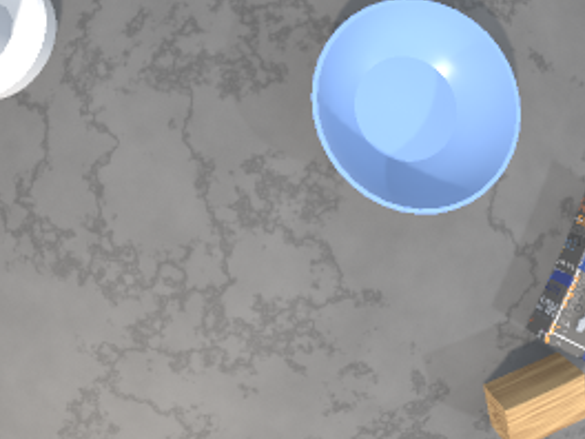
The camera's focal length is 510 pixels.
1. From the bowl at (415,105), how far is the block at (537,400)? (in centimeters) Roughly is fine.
21 centimeters
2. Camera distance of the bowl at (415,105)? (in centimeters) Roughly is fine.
32 centimeters
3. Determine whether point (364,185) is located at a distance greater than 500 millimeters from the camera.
No
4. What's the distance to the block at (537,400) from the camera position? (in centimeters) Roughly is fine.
31 centimeters
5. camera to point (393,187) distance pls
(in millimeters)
308 millimeters
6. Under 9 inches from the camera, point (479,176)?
No
